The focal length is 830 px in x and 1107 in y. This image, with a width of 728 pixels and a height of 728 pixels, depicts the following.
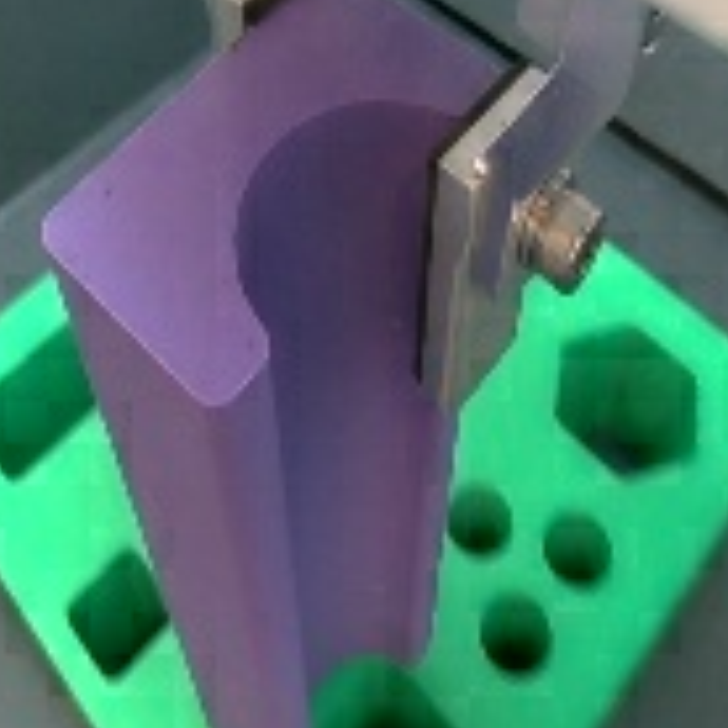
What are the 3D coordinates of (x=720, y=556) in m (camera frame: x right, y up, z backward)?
(0.136, -0.055, -0.316)

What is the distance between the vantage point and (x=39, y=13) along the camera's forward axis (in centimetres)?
39.4

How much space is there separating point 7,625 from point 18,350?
0.254 feet

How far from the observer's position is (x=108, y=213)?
0.359 ft

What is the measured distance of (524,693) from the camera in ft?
0.78

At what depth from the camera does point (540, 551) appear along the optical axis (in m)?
0.26

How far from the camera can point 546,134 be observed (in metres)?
0.11

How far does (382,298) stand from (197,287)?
0.04 meters

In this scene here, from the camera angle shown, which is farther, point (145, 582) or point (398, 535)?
point (145, 582)

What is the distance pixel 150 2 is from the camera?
43.4 cm

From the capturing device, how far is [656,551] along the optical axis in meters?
0.26

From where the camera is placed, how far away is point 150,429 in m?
0.11

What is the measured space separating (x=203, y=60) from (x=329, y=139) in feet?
1.21

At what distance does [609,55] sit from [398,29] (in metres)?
0.03

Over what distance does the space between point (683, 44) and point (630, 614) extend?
24.1 cm

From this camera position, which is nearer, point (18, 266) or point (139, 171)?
point (139, 171)

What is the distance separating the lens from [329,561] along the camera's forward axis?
19.2 cm

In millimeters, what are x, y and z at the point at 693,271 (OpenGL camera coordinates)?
(151, 31, -388)

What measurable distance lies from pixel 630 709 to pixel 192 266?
237 millimetres

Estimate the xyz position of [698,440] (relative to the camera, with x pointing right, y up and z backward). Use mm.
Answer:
(113, -20, -281)

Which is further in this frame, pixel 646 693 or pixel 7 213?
pixel 7 213

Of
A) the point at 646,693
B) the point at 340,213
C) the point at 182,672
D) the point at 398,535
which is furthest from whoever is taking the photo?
the point at 646,693

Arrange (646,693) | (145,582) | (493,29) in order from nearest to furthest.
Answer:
(145,582), (646,693), (493,29)
